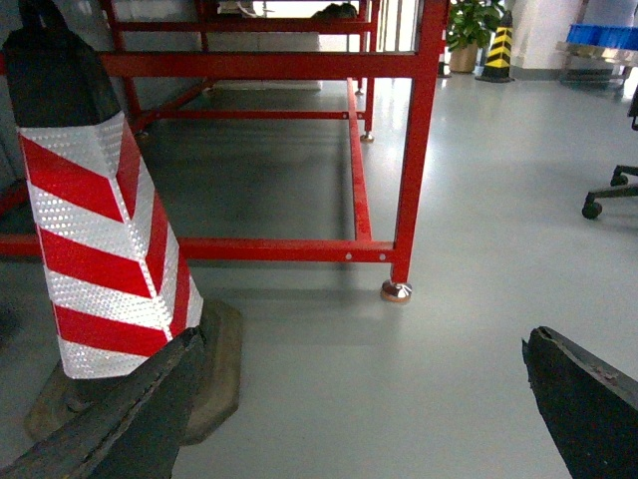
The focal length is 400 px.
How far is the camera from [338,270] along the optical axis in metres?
1.14

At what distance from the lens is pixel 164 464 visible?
3.37 inches

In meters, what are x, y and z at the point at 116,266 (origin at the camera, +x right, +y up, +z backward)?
(-0.321, -0.029, -0.610)

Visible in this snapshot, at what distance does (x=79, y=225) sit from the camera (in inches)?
22.68

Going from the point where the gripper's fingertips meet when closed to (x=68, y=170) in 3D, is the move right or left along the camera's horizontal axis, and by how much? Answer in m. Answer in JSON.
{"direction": "left", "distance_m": 0.362}

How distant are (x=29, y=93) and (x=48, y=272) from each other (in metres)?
0.26

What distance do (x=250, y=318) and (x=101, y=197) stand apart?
1.589 ft

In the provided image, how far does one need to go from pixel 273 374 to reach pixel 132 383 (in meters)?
0.78

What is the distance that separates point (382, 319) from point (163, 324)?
504mm

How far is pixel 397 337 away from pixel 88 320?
0.62 m

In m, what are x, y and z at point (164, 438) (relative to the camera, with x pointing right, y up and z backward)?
(-0.034, -0.041, -0.085)

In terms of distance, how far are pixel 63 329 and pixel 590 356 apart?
0.74m

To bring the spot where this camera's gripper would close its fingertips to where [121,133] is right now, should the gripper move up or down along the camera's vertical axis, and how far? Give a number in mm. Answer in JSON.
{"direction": "up", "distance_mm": 195}

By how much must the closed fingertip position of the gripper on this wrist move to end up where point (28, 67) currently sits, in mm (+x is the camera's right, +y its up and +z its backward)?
(-378, 248, -392)

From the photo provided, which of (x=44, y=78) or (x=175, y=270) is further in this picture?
(x=175, y=270)

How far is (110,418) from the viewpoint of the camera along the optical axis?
0.07 m

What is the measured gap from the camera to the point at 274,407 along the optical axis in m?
0.75

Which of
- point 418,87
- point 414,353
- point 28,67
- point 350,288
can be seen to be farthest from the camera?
point 350,288

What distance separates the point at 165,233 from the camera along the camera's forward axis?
0.72m

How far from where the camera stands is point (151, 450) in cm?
8.0

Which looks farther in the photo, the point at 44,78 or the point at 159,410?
the point at 44,78

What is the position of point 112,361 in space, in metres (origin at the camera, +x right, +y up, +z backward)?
(-0.362, -0.193, -0.673)

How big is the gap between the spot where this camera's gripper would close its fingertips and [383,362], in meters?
0.79

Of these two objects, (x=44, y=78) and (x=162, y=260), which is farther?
(x=162, y=260)

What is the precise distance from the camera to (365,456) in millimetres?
674

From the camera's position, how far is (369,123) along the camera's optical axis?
2180 millimetres

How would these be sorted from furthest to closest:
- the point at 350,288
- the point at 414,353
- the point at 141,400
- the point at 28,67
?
the point at 350,288 → the point at 414,353 → the point at 28,67 → the point at 141,400
